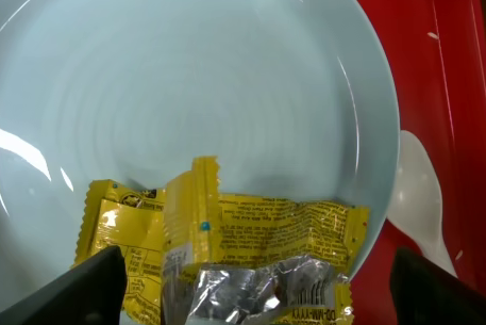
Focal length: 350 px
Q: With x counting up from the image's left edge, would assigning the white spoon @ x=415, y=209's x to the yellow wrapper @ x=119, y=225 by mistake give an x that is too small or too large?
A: too large
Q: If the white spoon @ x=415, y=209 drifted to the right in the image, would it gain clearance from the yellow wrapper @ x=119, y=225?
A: yes
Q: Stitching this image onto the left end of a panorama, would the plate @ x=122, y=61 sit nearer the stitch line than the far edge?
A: no
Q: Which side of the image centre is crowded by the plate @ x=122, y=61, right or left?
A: left
